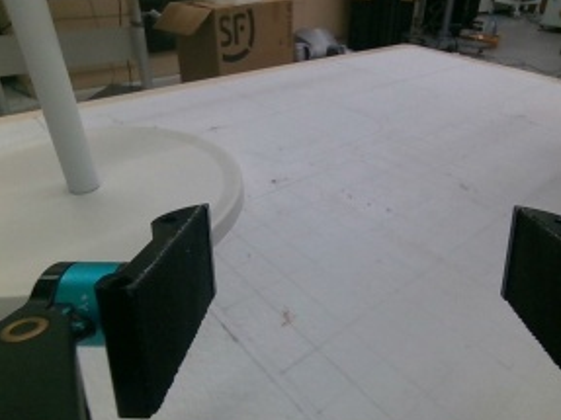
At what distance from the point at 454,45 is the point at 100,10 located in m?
2.65

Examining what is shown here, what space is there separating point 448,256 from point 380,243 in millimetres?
41

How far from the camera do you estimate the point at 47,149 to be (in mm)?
342

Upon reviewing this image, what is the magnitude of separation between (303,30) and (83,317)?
2.91 metres

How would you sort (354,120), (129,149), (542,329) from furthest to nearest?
(354,120), (129,149), (542,329)

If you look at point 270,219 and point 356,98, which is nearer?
point 270,219

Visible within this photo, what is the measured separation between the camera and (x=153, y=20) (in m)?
2.31

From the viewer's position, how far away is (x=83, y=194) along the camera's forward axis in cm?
28.6

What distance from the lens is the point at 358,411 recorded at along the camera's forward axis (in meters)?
0.17

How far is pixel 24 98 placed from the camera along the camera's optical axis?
2390 millimetres

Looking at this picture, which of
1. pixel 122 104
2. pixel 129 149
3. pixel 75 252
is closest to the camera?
pixel 75 252

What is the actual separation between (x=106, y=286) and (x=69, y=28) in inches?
106.72

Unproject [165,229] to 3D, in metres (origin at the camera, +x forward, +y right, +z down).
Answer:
(0.091, -0.024, 0.004)

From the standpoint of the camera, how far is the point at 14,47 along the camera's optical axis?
168.5cm

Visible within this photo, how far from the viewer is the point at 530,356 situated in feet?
0.60

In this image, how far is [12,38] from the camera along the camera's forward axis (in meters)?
1.67

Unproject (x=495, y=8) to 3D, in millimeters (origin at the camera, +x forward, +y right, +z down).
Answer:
(4272, 2277, -2136)

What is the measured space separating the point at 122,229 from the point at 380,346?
15.9cm

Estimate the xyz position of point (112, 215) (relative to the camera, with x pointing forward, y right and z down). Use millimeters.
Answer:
(265, -101, 4)

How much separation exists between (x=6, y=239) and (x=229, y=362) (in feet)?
0.49

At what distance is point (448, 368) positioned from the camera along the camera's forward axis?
7.10 inches

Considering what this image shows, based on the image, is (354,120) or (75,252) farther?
(354,120)

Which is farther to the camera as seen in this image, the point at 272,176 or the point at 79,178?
the point at 272,176
